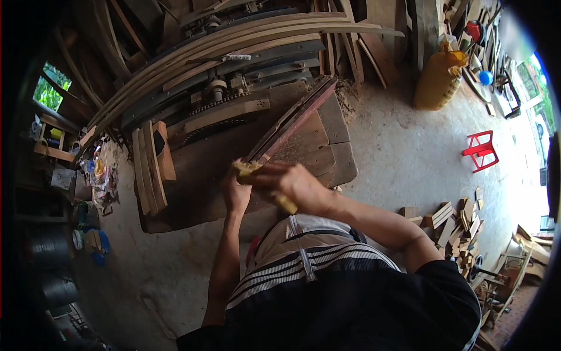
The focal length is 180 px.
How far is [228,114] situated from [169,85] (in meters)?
0.432

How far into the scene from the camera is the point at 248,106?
0.479 metres

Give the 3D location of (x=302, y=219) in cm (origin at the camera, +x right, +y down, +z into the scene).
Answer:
(4.0, 10.1, 42.1)

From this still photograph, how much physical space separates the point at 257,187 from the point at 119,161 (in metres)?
2.261

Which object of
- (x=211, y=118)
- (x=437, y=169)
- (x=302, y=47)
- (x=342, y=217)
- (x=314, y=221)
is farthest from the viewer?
(x=437, y=169)

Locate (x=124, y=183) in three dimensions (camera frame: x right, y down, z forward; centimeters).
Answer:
(-187.4, 6.9, 145.0)

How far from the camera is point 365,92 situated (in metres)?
1.373

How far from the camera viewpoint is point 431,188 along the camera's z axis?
1.255 metres

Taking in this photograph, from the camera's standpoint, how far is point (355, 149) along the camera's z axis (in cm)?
133.5

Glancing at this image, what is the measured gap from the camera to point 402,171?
128.7 cm

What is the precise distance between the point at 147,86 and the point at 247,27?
55.4 cm

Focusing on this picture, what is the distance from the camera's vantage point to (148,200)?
41.4cm

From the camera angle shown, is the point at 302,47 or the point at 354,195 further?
the point at 354,195

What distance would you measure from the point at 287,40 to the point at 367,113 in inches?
40.90

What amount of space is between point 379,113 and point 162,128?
1562 millimetres

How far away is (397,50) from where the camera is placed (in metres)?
1.156

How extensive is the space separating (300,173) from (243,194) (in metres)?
0.183

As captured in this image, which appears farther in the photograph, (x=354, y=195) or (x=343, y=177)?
(x=354, y=195)

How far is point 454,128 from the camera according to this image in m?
1.346

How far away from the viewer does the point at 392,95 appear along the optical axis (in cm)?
134.7

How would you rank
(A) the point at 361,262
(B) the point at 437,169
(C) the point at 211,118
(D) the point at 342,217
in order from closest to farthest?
(A) the point at 361,262 < (D) the point at 342,217 < (C) the point at 211,118 < (B) the point at 437,169

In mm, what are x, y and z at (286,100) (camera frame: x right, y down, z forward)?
(2, -236, 516)

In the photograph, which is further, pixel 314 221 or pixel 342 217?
pixel 314 221
